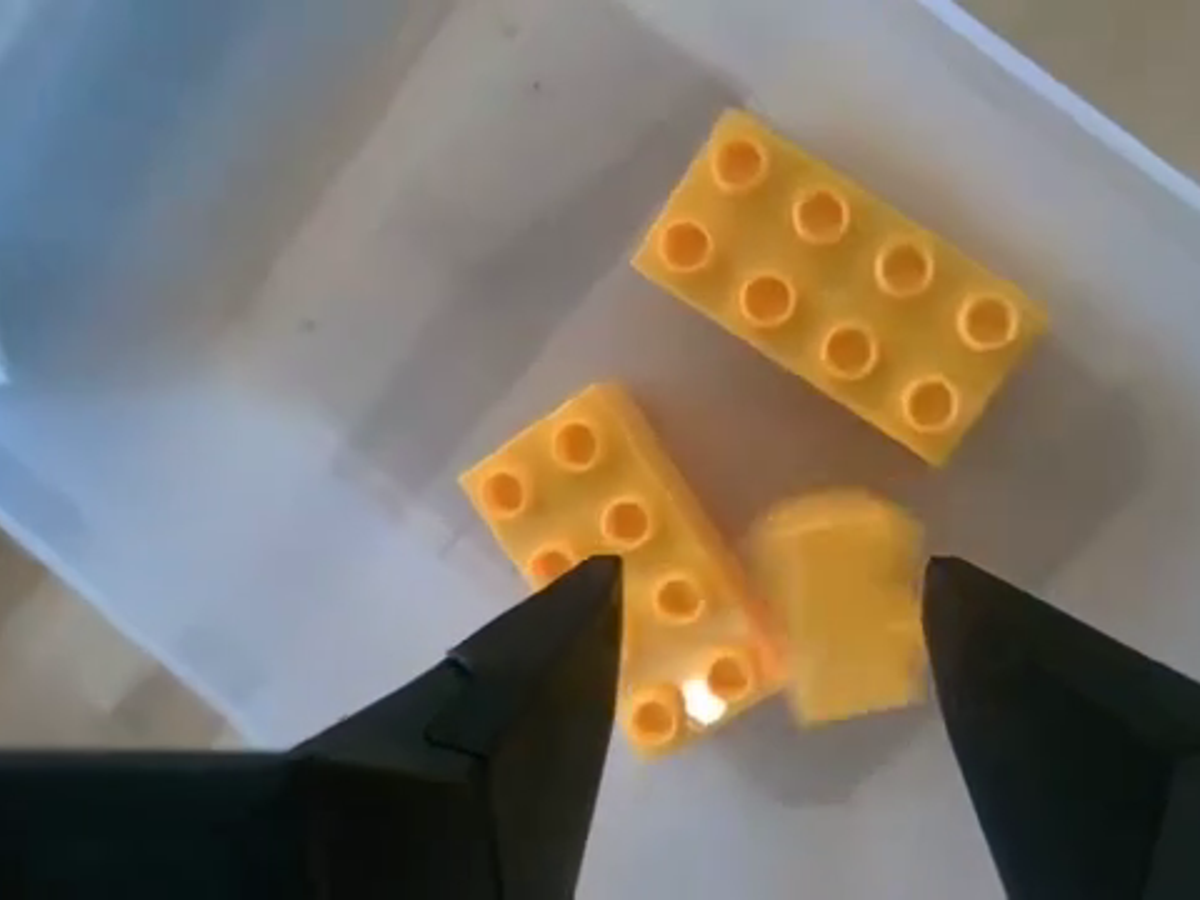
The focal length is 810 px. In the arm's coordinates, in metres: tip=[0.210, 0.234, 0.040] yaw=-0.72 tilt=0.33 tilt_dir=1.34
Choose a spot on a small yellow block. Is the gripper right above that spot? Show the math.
Small yellow block: at (838, 613)
Going straight down, the gripper lands at: (794, 577)
Error right in the picture ≈ 0.007 m
Error up in the picture ≈ -0.005 m
Picture right, in the arm's axes = (cos(yaw), sin(yaw)) = (cos(-0.72), sin(-0.72)) = (0.752, -0.659)
Picture up, in the arm's axes = (-sin(yaw), cos(yaw)) = (0.659, 0.752)
Move = error right × picture right + error up × picture up = 0.007 × (0.752, -0.659) + (-0.005) × (0.659, 0.752) = (0.002, -0.008) m
Target = tip + move = (0.210, 0.234) + (0.002, -0.008) = (0.212, 0.226) m
Distance to move = √(0.002² + (-0.008)²) = 0.008 m
Lined up (within 0.02 m)? 0.008 < 0.02, so yes
